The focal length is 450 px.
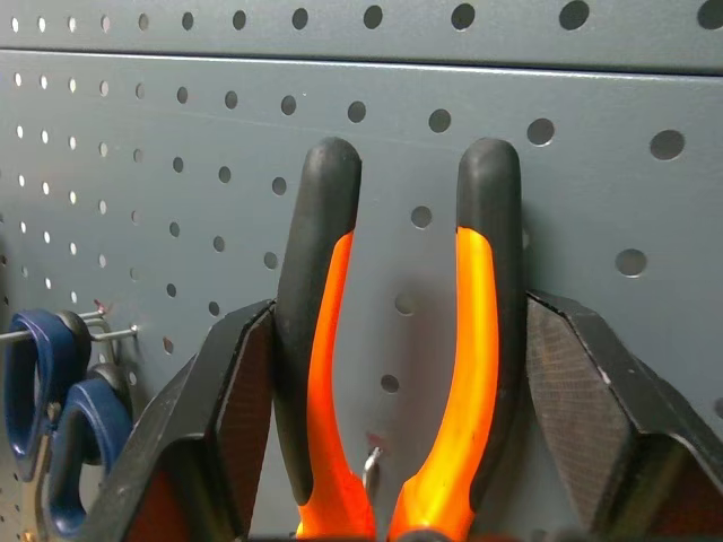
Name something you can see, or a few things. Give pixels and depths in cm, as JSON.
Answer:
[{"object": "pegboard", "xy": [171, 148], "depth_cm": 16.6}, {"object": "orange-and-black pliers", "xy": [475, 339], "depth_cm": 8.8}]

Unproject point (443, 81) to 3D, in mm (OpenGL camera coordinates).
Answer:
(22, 49, -113)

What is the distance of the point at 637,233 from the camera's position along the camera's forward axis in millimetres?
97

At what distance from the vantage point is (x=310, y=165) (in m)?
0.092

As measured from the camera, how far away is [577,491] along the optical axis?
0.072 metres

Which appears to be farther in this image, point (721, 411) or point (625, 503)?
point (721, 411)

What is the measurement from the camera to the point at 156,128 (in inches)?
6.66

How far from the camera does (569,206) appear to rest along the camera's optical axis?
10.3cm

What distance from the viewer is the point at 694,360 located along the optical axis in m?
0.096

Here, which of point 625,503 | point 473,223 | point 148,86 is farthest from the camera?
point 148,86

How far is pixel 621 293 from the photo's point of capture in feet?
0.330

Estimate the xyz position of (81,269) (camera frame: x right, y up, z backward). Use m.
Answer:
(-0.133, 0.001, -0.212)

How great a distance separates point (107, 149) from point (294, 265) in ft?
0.477

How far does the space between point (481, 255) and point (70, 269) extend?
21.1 cm

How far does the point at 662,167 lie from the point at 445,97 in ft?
0.170

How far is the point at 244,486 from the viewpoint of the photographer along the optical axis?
70mm

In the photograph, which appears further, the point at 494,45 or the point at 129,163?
the point at 129,163

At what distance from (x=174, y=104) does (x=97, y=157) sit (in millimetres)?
56
